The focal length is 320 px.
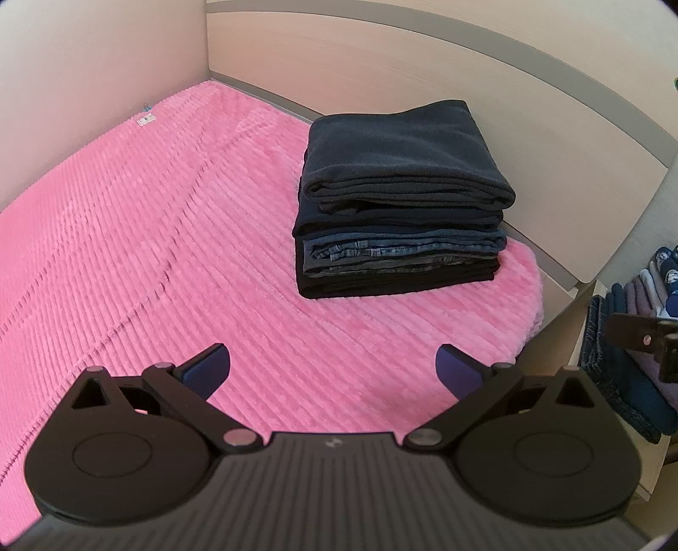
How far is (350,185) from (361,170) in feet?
0.083

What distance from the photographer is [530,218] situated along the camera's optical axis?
551mm

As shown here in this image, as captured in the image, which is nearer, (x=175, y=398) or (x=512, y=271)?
(x=175, y=398)

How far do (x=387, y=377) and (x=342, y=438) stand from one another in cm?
38.4

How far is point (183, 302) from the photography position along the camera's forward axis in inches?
19.24

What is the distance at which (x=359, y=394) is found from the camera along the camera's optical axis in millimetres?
407

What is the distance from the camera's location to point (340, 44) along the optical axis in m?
0.641

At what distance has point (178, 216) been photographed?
603mm

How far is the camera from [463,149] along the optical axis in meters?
0.447

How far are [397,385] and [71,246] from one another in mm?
782

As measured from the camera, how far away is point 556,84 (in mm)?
366

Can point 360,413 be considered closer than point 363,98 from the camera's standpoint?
Yes

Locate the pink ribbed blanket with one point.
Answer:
[148,237]

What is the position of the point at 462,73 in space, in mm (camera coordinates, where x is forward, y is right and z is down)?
(487, 243, -375)

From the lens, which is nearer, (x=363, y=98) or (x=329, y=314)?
(x=329, y=314)

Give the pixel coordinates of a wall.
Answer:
[85, 85]

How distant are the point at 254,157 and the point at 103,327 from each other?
50.7cm

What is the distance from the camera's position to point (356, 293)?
50.0 centimetres

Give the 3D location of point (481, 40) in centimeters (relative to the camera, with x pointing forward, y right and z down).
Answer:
(41.7, 26.5, -41.5)
